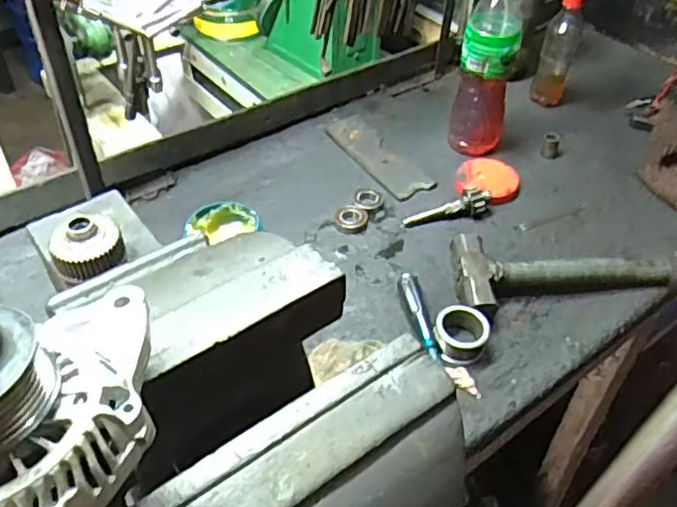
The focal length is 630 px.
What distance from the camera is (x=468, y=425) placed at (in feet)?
2.152

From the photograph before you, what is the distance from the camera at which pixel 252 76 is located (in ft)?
3.915

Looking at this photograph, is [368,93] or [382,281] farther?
[368,93]

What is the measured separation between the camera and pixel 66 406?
29.1 cm

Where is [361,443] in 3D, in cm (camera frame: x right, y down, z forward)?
(1.3, 10.6, 35.5)

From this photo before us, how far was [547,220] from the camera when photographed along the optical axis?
0.844 metres

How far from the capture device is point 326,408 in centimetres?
36.8

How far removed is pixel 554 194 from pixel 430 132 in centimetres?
21.3

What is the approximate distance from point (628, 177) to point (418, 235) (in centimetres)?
31.2

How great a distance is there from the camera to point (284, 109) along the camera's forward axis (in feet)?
3.213

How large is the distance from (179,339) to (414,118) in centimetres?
68.1

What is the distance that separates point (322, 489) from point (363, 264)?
1.550 ft

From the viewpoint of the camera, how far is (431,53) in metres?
1.043

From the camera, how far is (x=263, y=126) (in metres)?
0.965

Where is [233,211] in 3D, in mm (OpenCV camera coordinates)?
(-122, -49, 740)

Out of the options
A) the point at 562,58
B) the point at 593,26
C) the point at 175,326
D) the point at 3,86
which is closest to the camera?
the point at 175,326

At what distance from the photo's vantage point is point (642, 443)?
33.9cm

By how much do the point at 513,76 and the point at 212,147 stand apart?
0.501m

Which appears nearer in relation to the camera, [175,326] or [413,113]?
[175,326]

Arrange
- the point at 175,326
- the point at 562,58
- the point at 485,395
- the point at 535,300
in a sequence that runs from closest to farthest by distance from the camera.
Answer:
the point at 175,326 → the point at 485,395 → the point at 535,300 → the point at 562,58

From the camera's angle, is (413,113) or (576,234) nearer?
(576,234)

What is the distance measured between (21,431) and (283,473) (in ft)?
0.442

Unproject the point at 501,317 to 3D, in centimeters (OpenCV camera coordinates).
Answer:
(19.5, 7.6, 75.9)
